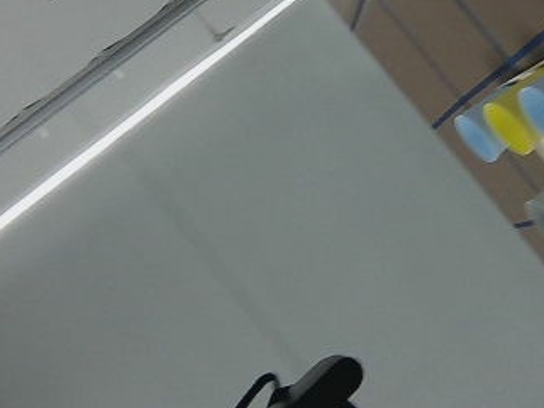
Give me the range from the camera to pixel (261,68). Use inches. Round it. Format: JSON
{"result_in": 105}
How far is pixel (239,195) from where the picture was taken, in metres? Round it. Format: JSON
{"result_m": 2.62}
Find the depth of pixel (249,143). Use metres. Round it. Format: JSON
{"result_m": 2.64}
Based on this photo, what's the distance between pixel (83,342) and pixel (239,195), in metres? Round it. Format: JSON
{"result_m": 0.66}
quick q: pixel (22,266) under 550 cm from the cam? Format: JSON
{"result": true}
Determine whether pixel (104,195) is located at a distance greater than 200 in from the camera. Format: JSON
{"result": false}
